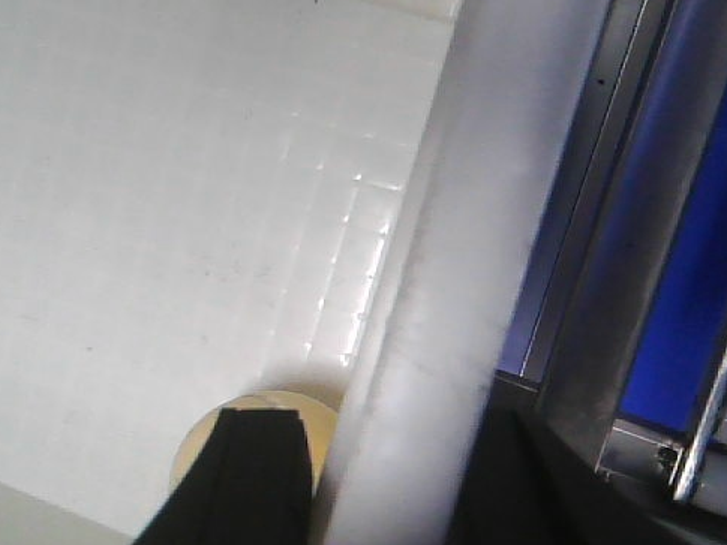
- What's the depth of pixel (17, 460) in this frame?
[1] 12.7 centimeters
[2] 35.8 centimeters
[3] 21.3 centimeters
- 2
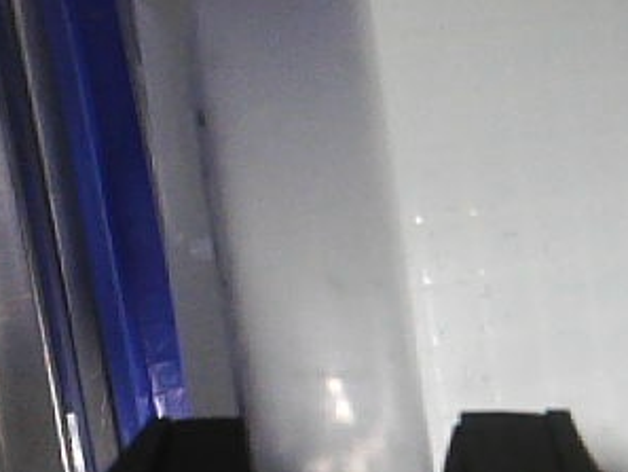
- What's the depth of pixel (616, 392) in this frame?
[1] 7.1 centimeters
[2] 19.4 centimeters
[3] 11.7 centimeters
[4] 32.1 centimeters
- 4
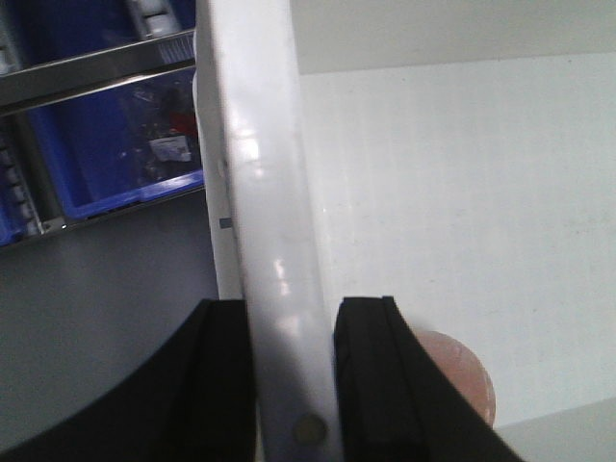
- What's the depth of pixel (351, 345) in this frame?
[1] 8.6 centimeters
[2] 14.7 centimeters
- 1
